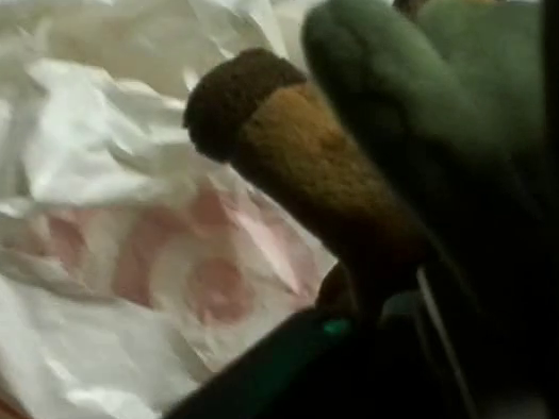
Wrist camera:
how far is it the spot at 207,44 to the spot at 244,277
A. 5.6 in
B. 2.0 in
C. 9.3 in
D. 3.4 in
A.
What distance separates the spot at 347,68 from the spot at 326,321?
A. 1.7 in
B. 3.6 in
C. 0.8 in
A.
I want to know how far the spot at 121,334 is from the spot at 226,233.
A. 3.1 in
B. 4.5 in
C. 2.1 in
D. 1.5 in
A.
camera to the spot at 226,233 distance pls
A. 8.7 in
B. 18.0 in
B.
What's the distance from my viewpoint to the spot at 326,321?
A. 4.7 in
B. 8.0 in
A.
